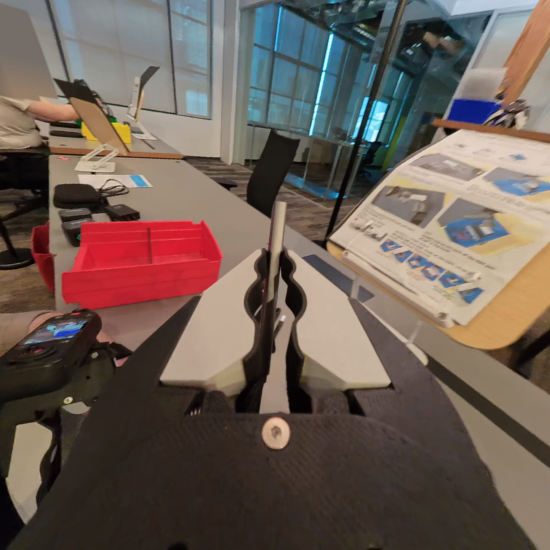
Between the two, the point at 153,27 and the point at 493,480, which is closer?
the point at 493,480

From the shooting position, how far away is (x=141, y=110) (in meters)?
4.057

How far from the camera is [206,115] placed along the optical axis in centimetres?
473.0

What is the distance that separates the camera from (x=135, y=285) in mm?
469

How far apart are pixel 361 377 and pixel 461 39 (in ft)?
18.541

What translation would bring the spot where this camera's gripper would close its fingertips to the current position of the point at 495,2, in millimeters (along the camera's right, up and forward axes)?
(2443, 3014, 2409)

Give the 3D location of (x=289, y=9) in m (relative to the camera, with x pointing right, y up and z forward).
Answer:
(0.270, 4.956, 4.313)

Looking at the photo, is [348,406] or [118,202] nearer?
[348,406]

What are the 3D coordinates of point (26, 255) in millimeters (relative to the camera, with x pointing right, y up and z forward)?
(-1691, 132, 1570)

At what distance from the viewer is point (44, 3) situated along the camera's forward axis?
9.837ft

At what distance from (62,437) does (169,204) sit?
0.907 metres

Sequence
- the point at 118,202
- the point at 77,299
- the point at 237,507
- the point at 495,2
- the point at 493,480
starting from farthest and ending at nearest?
1. the point at 495,2
2. the point at 118,202
3. the point at 77,299
4. the point at 493,480
5. the point at 237,507

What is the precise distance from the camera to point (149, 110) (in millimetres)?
4108

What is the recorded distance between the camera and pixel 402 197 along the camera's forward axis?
1.529 ft

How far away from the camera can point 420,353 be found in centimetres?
50.6

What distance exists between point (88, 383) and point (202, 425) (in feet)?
0.835

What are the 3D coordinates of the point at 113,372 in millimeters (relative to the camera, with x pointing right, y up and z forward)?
(-167, -101, 238)

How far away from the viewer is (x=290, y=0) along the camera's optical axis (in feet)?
12.723

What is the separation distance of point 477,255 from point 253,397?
425 mm

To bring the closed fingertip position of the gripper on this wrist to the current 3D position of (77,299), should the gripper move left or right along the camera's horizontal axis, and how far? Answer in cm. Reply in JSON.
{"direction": "left", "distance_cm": 37.3}

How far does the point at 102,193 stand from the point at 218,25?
5073mm

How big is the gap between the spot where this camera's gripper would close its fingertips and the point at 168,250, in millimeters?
592

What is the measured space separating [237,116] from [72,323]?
5.659 m

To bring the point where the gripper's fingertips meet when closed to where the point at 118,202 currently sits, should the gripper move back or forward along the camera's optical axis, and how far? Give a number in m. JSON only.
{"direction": "forward", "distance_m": 0.791}

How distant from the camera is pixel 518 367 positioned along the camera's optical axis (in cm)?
149.3

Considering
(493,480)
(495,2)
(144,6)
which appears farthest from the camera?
(144,6)
